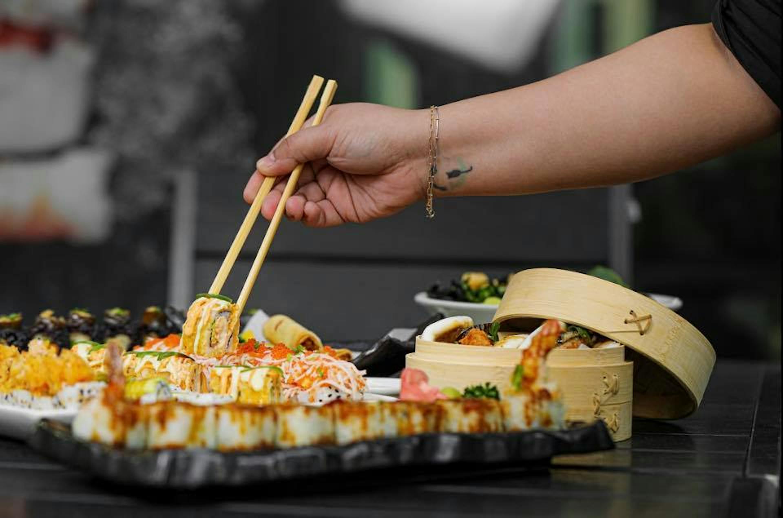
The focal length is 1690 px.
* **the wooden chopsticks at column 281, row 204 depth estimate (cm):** 128
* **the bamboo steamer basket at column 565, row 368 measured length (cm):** 14
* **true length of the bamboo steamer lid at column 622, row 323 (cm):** 15
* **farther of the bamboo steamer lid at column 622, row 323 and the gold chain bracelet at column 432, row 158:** gold chain bracelet
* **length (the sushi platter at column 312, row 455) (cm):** 31
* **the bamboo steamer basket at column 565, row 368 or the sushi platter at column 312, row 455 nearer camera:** sushi platter
